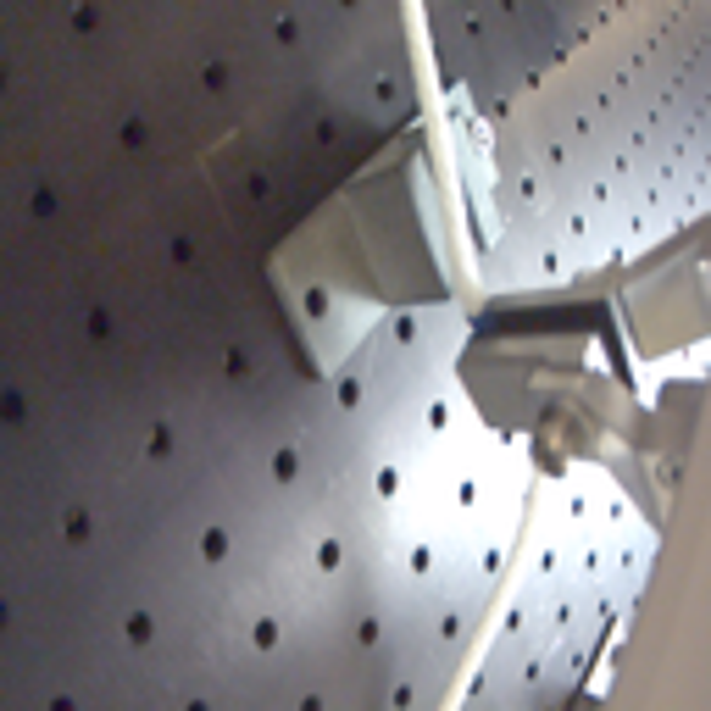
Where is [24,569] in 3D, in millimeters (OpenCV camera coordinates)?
(-73, 34, 111)

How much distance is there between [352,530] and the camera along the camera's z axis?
6.40 inches

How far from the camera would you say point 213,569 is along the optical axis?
0.138 m

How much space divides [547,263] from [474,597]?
10.1cm

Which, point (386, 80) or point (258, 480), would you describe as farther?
point (386, 80)

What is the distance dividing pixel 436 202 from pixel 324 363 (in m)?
0.042

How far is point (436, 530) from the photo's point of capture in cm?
18.1

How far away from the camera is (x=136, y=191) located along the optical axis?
126 millimetres

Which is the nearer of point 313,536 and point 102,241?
point 102,241

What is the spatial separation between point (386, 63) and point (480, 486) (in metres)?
0.108

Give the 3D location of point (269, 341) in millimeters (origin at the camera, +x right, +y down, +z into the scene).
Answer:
(-23, -3, 147)

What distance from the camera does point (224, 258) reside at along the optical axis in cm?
14.0

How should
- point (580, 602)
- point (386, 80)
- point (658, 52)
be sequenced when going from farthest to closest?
point (658, 52)
point (580, 602)
point (386, 80)

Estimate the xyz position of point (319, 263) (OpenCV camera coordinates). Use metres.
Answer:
(-0.011, -0.019, 0.151)

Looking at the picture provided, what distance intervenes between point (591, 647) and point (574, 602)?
2.8 centimetres

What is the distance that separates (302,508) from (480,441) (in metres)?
0.069

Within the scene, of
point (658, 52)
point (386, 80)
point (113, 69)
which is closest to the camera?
point (113, 69)

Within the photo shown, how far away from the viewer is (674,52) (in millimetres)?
298

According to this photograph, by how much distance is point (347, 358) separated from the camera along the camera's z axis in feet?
0.527

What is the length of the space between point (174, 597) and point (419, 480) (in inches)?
3.10

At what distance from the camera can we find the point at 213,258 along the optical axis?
13.8cm

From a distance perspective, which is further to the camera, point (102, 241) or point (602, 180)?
point (602, 180)

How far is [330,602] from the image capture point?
0.158 meters
